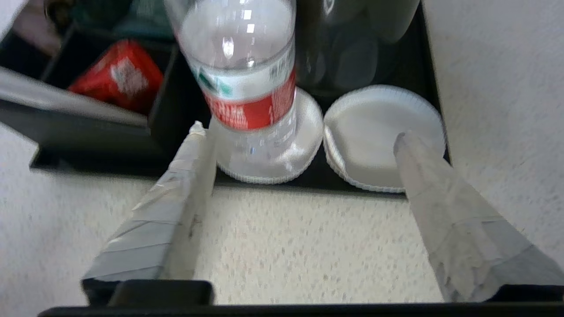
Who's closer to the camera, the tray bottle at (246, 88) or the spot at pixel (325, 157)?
the tray bottle at (246, 88)
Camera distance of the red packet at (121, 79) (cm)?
roughly 22.7 centimeters
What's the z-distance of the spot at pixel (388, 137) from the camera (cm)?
roughly 23.7 centimeters
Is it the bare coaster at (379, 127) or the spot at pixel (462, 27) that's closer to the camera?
the bare coaster at (379, 127)
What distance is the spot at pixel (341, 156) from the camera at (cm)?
roughly 22.7 centimeters
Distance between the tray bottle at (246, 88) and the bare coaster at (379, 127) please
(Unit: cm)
roughly 13.2 centimeters
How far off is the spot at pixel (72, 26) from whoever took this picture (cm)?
roughly 22.5 centimeters
